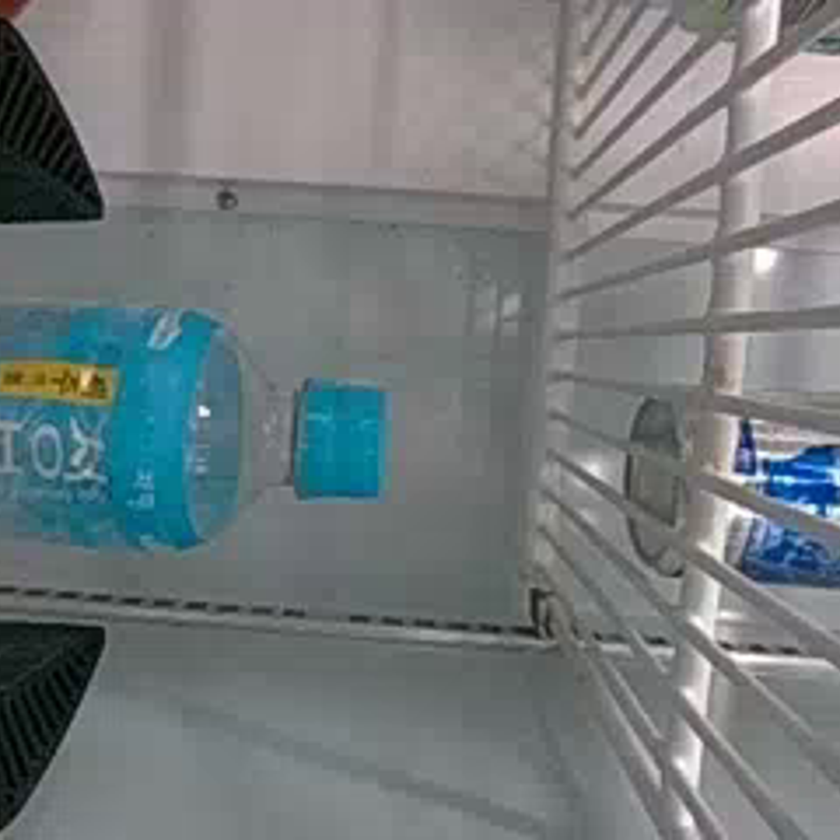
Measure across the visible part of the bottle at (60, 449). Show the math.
Actual span ~ 5.9 cm
Edge pixels: (55, 542), (70, 304)
Span in the image = sqrt((70 - 55)**2 + (542 - 304)**2) = 238 px
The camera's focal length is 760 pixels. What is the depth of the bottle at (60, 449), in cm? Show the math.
Depth = focal length * actual span / span in the image = 760 * 5.9 / 238 = 18.8 cm
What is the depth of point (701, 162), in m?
0.32
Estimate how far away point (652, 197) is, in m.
0.33
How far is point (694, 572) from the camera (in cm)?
17.1
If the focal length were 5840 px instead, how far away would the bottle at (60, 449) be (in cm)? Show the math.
Depth = focal length * actual span / span in the image = 5840 * 5.9 / 238 = 144.8 cm
